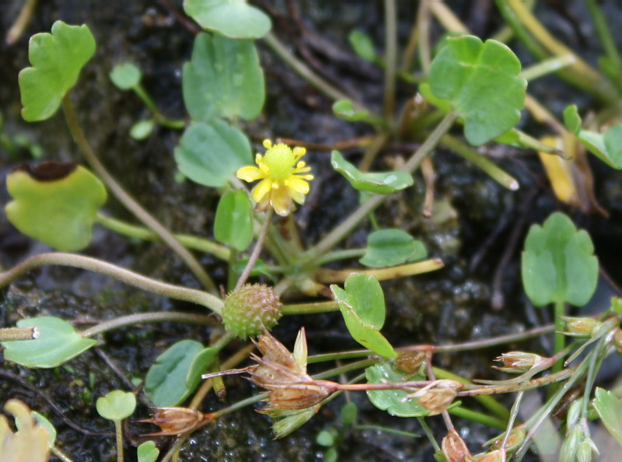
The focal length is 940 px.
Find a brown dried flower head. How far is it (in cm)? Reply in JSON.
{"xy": [287, 375], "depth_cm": 9.1}
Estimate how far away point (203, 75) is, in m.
0.116
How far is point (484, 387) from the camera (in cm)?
9.7
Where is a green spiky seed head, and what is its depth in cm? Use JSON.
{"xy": [251, 310], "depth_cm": 9.9}
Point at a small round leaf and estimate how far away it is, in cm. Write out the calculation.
Position in the image: (480, 85)
Opposite edges: (452, 37), (505, 131)
Size in the image = √((505 − 452)² + (131 − 37)²) = 108 px
True size ≈ 1.2 cm
Distance from the camera = focal length × true size / size in the image = 940 × 1.2 / 108 = 10.4 cm
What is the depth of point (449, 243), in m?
0.122
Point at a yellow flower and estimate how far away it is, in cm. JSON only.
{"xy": [278, 177], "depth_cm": 10.1}
